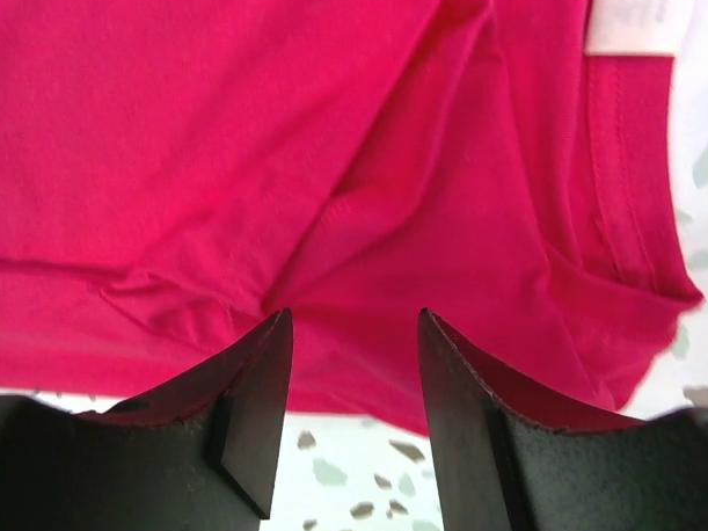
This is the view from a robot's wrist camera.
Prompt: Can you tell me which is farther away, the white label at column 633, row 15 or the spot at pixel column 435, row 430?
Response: the white label at column 633, row 15

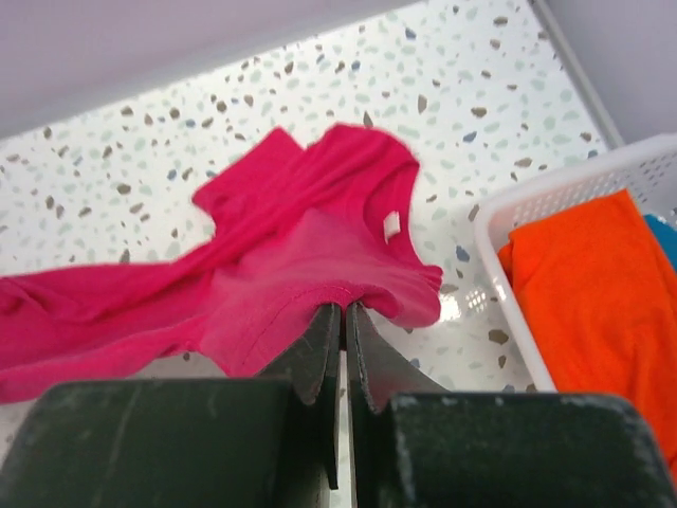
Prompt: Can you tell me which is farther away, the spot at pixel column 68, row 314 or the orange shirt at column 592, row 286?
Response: the spot at pixel column 68, row 314

